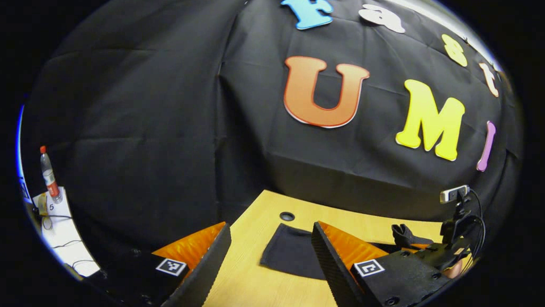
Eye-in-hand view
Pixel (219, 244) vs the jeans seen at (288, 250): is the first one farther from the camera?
no
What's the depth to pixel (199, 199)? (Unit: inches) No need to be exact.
approximately 26 inches
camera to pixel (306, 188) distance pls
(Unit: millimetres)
approximately 641 millimetres
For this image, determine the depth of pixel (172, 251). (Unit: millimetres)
approximately 81 millimetres
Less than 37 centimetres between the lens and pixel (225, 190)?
no
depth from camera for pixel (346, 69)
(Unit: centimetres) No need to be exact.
approximately 51 centimetres
